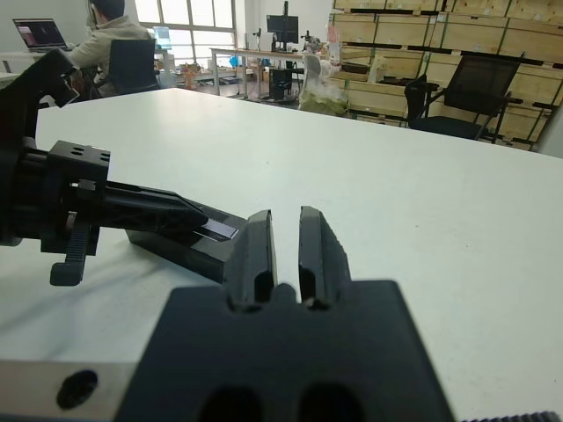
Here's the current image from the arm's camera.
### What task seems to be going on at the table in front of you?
A black tool or gripper on the left appears to be reaching for or handling a dark block-shaped object on the white table.

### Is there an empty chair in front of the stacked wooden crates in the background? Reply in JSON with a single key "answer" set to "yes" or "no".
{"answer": "yes"}

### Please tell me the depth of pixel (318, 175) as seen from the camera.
14.7 in

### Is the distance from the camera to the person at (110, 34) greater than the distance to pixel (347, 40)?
nope

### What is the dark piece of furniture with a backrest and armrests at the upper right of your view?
An office chair

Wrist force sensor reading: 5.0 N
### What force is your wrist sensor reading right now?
5.0 N

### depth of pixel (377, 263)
8.9 in

